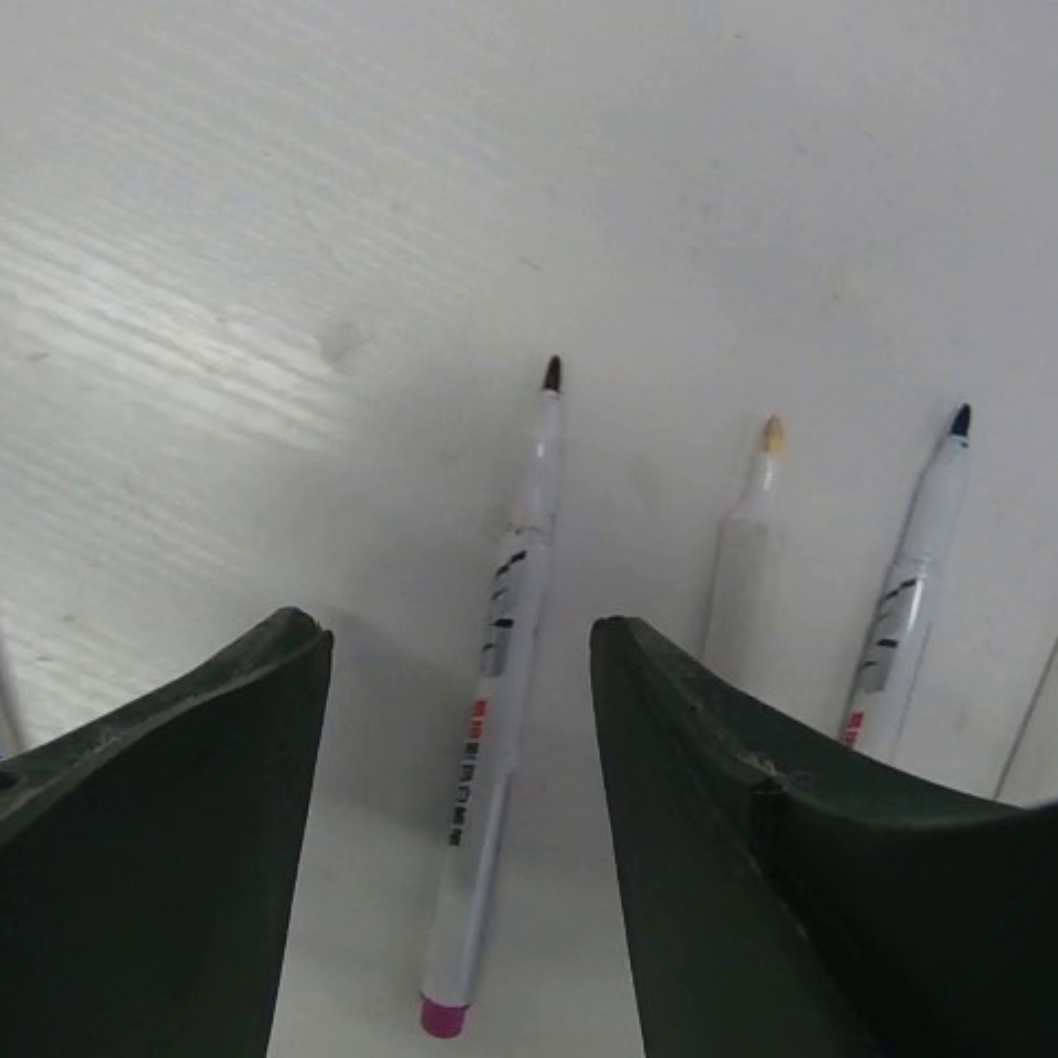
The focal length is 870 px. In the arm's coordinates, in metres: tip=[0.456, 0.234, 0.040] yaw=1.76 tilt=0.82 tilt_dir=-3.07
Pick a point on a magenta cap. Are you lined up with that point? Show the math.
Magenta cap: pixel (444, 1023)
Going straight down, the gripper lands at: (442, 610)
Error right in the picture ≈ 0.000 m
Error up in the picture ≈ -0.085 m
Picture right, in the arm's axes = (cos(yaw), sin(yaw)) = (cos(1.76), sin(1.76)) = (-0.188, 0.982)
Picture up, in the arm's axes = (-sin(yaw), cos(yaw)) = (-0.982, -0.188)
Move = error right × picture right + error up × picture up = 0.000 × (-0.188, 0.982) + (-0.085) × (-0.982, -0.188) = (0.083, 0.016) m
Target = tip + move = (0.456, 0.234) + (0.083, 0.016) = (0.539, 0.250) m
Length of the move = √(0.083² + 0.016²) = 0.085 m
Lined up (within 0.02 m)? 0.085 ≥ 0.02, so no
